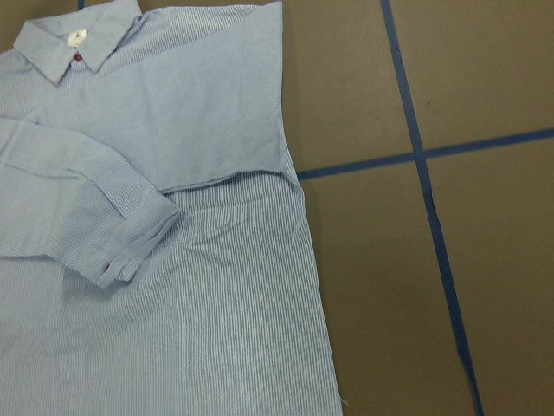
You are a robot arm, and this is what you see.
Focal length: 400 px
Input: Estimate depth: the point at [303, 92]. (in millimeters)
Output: 453
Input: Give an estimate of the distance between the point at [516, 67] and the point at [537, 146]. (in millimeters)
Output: 89
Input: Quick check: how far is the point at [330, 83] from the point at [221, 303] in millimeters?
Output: 267
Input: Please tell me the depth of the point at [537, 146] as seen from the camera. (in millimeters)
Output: 388
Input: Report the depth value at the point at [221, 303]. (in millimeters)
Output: 403
